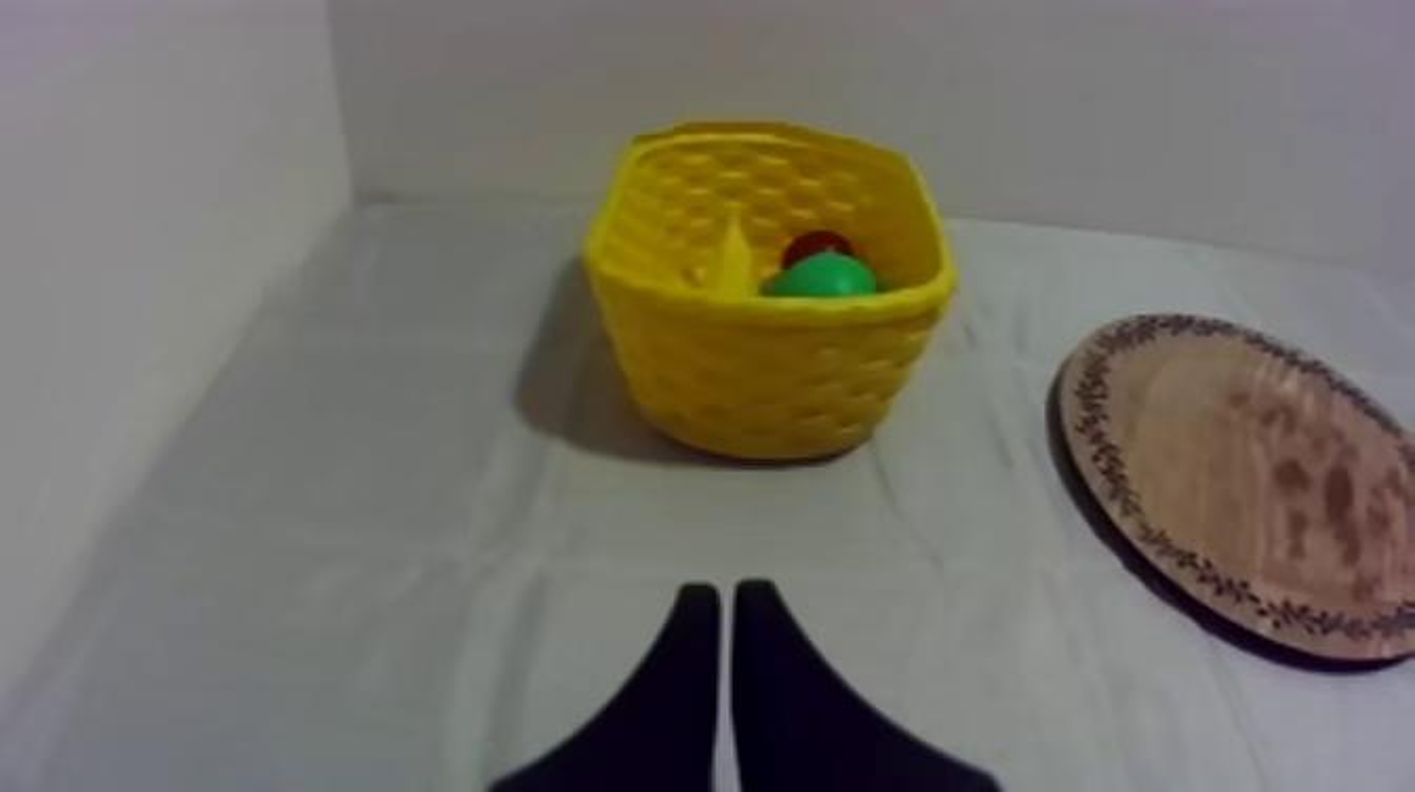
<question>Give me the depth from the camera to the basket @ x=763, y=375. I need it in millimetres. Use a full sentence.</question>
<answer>The basket @ x=763, y=375 is at a depth of 401 mm.</answer>
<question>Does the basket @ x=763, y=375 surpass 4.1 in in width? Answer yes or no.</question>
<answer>Yes.</answer>
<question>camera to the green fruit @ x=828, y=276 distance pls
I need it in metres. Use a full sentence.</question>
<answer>Measured from the camera, the green fruit @ x=828, y=276 is 0.492 m away.</answer>
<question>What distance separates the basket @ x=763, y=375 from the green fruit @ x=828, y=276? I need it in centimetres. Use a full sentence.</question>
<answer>The vector from the basket @ x=763, y=375 to the green fruit @ x=828, y=276 has a length of 12.1 cm.</answer>
